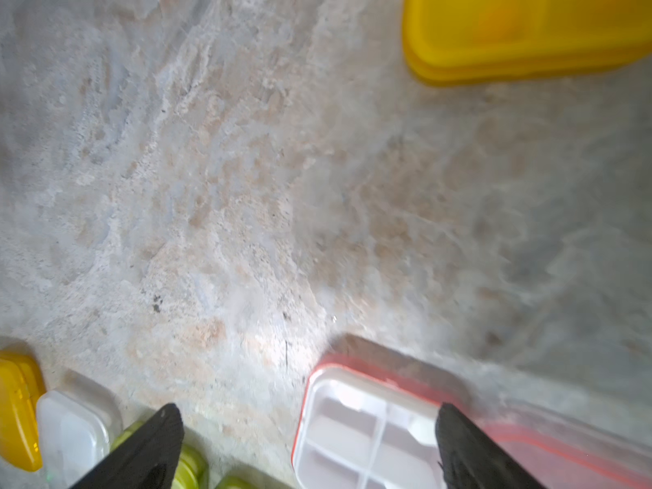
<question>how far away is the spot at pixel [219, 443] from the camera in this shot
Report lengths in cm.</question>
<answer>Maybe 16.6 centimetres.</answer>
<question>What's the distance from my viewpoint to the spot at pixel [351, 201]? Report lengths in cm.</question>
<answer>It's about 12.2 centimetres away.</answer>
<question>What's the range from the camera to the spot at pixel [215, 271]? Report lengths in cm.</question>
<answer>That's 14.8 centimetres.</answer>
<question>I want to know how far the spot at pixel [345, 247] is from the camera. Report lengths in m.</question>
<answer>Looks like 0.126 metres.</answer>
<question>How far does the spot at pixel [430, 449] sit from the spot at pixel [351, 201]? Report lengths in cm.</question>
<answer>10.7 centimetres</answer>
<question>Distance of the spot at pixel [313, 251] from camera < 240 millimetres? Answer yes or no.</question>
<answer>yes</answer>
